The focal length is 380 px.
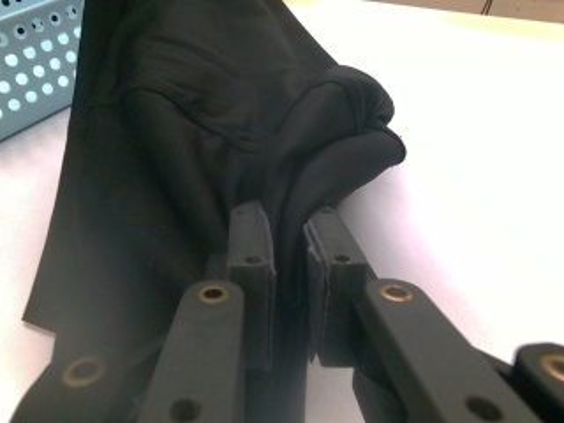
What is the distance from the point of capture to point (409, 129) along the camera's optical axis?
0.891 feet

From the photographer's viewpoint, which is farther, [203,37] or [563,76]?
[563,76]

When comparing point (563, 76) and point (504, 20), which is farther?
point (504, 20)

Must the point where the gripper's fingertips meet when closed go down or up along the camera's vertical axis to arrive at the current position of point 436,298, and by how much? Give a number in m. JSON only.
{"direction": "down", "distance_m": 0.034}

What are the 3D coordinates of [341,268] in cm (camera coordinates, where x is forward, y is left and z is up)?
(7.8, -1.2, -1.1)

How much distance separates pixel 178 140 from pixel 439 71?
25.3cm

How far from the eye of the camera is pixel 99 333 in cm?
15.5

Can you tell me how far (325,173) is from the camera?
12.4 cm

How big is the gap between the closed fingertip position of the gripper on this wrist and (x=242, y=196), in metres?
0.031

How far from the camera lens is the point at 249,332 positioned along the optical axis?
0.264ft

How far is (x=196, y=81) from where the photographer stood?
173 millimetres

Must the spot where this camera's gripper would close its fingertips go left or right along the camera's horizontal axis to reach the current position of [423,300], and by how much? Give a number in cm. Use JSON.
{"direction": "right", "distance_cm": 2.7}

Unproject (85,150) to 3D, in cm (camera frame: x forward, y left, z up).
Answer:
(17.2, 9.2, 2.9)

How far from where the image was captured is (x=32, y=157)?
277 mm

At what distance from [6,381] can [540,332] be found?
232 millimetres

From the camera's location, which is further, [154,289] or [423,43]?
[423,43]

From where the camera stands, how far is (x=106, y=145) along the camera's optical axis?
0.548ft

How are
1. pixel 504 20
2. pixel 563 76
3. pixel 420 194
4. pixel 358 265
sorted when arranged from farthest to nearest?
pixel 504 20 → pixel 563 76 → pixel 420 194 → pixel 358 265

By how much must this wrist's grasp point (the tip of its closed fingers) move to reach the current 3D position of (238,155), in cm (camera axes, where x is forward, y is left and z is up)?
(4.0, 1.6, 2.9)

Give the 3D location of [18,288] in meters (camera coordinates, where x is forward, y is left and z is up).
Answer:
(0.194, 0.143, -0.042)

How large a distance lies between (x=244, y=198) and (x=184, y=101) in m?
0.060

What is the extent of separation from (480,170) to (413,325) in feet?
0.673

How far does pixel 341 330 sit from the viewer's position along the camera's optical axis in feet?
0.267

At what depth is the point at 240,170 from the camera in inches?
5.84

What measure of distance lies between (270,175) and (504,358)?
121 mm

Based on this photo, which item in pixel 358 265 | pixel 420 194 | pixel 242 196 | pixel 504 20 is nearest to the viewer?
pixel 358 265

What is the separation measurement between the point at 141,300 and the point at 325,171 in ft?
0.290
